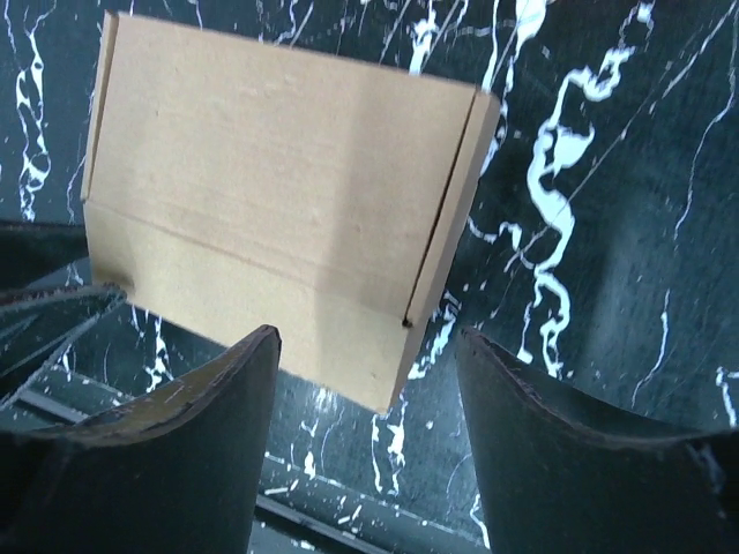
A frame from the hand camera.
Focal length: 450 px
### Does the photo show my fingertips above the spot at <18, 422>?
yes

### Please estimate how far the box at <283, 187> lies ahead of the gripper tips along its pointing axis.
2.8 inches

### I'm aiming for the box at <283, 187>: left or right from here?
left

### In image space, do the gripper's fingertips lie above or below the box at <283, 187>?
below

